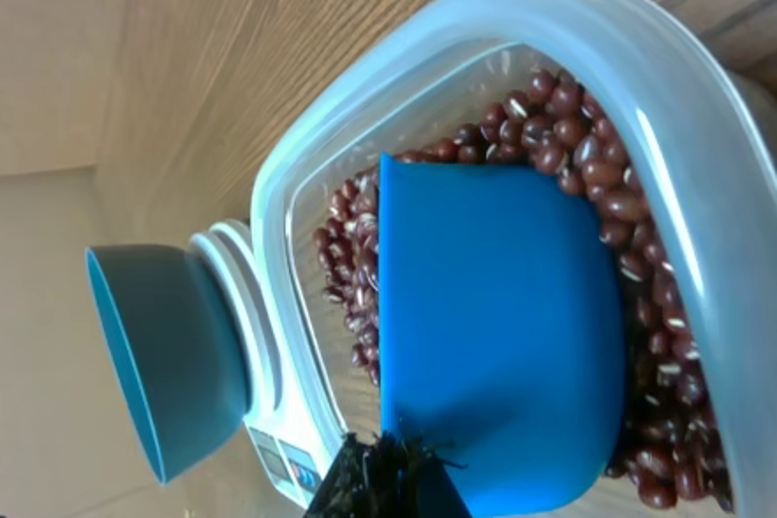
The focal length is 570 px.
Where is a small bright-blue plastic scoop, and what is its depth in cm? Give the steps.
Pixel: (497, 295)
Opposite edges: (502, 166), (502, 515)
Span in pixels = 515 - 166 = 349 px
Real span ~ 6.8 cm
Depth = focal length * real span / span in pixels = 570 * 6.8 / 349 = 11.1 cm
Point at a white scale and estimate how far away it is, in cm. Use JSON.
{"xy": [281, 423], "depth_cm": 39.5}
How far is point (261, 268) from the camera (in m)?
0.191
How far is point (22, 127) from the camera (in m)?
0.810
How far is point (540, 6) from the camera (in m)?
0.077
